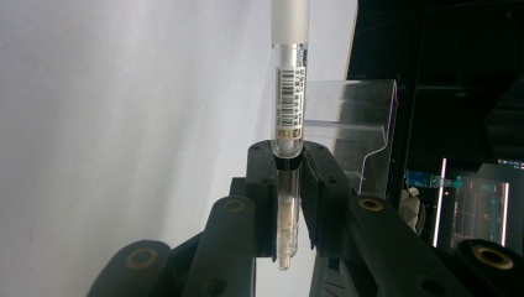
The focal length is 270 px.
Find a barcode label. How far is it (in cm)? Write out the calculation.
Pixel: (289, 74)
Edges: (290, 67), (290, 137)
Size in pixels = 137 - 67 = 70 px
True size: about 2.2 cm
Depth = focal length * true size / size in pixels = 270 * 2.2 / 70 = 8.5 cm
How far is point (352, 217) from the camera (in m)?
0.066
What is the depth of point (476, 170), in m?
1.651
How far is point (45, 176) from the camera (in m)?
0.100
